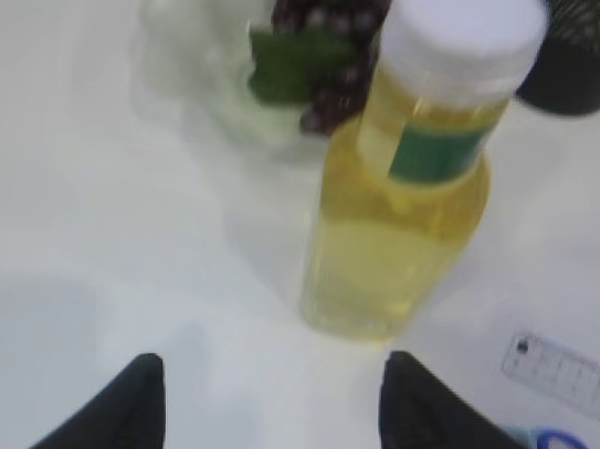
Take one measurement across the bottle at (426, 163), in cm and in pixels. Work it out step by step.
Real size ≈ 5.8 cm
Edges: (336, 132), (489, 185)
Size in pixels = √((489 - 336)² + (185 - 132)²) = 162 px
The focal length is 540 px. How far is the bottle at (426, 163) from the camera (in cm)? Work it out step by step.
Depth = focal length × real size / size in pixels = 540 × 5.8 / 162 = 19.3 cm
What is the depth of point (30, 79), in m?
0.399
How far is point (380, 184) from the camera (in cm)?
18.3
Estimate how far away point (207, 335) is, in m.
0.302
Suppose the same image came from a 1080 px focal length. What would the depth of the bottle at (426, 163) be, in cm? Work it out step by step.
Depth = focal length × real size / size in pixels = 1080 × 5.8 / 162 = 38.7 cm
